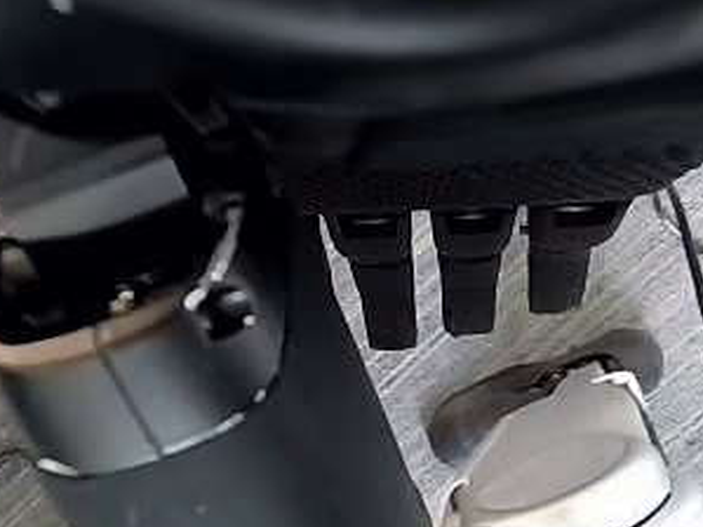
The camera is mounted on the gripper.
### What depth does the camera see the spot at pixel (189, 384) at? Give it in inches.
Roughly 2.5 inches.

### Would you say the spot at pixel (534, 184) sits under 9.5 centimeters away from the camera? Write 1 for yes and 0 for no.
1

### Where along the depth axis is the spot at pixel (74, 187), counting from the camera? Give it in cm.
Roughly 6.6 centimeters.

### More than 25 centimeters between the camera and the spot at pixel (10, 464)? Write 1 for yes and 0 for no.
1

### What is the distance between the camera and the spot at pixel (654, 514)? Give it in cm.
Roughly 31.4 centimeters.

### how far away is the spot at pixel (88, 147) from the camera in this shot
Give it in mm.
Roughly 65 millimeters.

